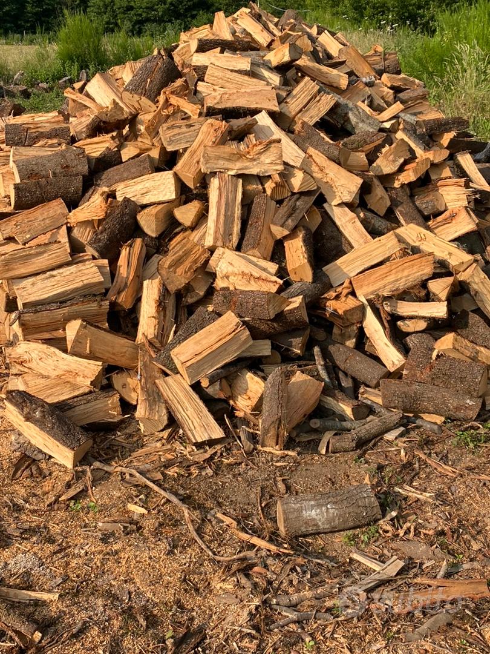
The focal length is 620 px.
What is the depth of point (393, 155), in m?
5.07
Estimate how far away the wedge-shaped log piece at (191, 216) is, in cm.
448.8
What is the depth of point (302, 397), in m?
3.81
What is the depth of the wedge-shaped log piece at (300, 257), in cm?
433.2
